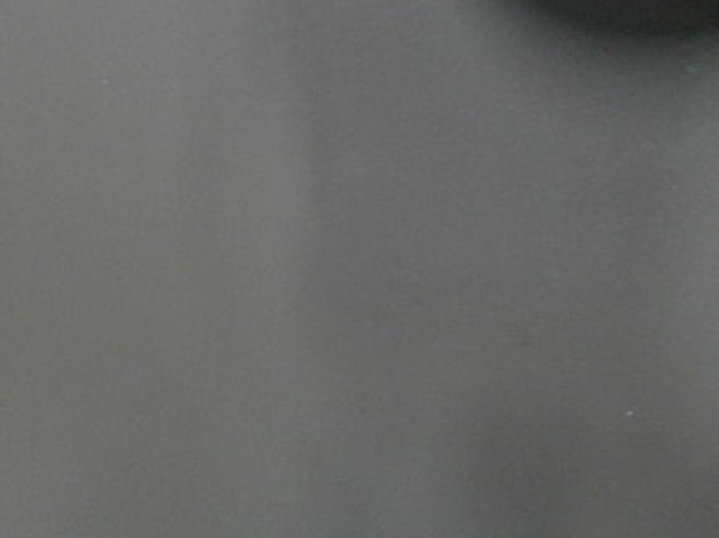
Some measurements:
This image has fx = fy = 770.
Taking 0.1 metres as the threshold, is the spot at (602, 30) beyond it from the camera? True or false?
True.

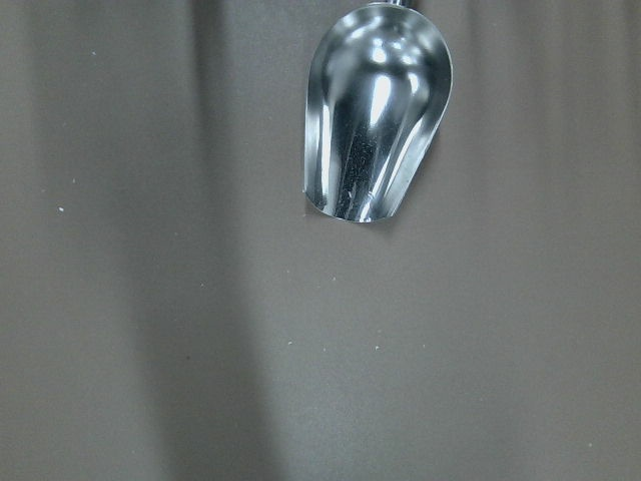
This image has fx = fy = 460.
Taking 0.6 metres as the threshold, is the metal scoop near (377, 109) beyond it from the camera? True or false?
False.

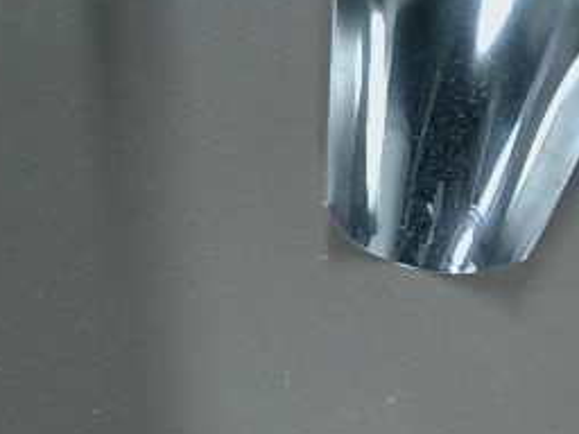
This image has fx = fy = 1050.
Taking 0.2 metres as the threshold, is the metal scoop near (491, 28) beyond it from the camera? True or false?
True.

